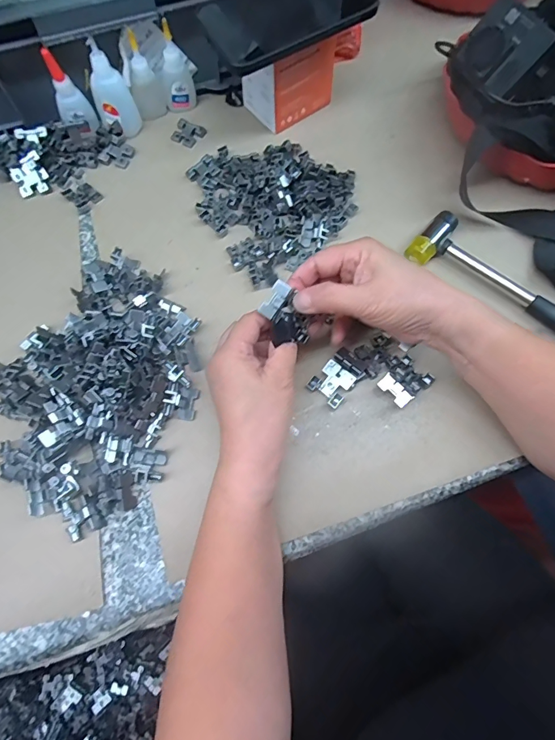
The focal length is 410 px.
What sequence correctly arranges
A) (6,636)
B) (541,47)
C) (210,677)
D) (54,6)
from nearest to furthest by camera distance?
1. (210,677)
2. (6,636)
3. (54,6)
4. (541,47)

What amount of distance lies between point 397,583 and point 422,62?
2.234ft

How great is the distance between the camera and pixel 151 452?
1.095 ft

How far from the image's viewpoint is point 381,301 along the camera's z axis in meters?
0.287

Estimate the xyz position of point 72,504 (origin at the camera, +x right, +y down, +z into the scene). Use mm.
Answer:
(-158, 103, 318)

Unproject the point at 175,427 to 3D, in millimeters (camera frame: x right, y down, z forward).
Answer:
(-85, 48, 345)

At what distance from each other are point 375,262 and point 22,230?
14.29 inches

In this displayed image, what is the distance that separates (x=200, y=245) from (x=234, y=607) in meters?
0.320

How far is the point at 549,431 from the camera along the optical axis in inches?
11.80

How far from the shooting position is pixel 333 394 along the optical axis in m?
0.345

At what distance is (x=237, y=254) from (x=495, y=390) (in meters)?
0.260

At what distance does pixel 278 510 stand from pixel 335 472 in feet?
0.179

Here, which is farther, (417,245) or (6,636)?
(417,245)

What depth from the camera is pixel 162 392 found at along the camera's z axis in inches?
13.08

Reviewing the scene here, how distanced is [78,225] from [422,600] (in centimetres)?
54.2

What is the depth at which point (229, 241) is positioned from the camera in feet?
1.371

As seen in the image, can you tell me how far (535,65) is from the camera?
42.5 cm

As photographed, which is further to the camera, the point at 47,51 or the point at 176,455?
the point at 47,51

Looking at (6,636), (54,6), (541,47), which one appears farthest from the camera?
(541,47)

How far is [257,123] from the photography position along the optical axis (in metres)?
0.486

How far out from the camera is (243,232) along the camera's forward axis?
1.383ft

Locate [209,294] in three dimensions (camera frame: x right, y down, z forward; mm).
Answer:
(-65, -72, 398)

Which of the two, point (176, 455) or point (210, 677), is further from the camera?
point (176, 455)
